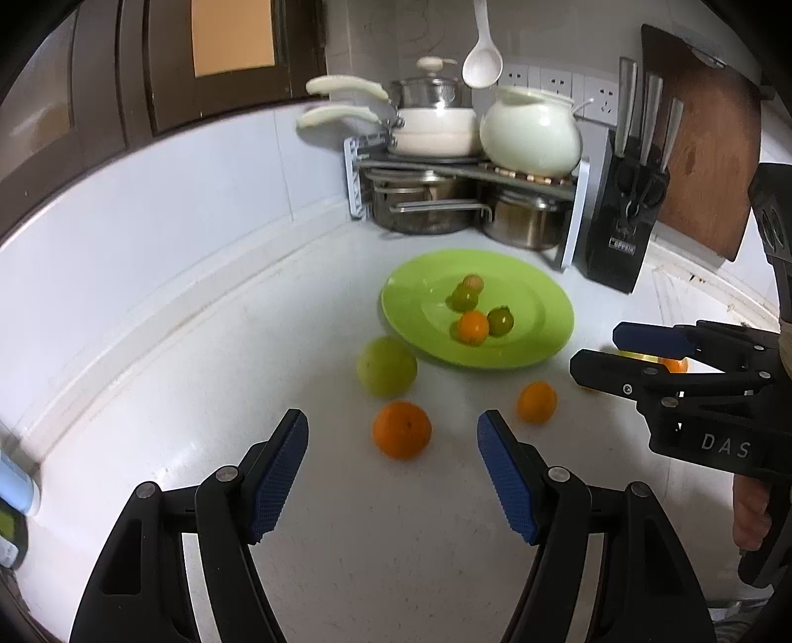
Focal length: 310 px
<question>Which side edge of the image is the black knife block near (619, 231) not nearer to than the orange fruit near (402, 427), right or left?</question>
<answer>left</answer>
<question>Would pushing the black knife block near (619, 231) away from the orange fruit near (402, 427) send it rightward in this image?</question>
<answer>yes</answer>
